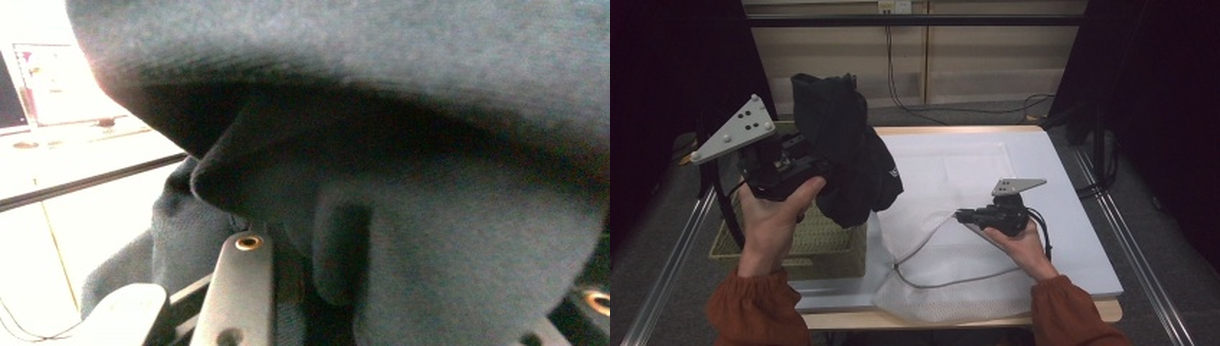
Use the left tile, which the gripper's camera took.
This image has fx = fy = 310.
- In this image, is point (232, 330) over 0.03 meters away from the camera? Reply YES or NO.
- YES.
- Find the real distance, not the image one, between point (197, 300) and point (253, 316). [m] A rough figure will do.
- ~0.02 meters.
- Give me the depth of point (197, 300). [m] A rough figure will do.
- ~0.07 meters.
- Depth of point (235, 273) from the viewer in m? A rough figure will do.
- ~0.07 meters.
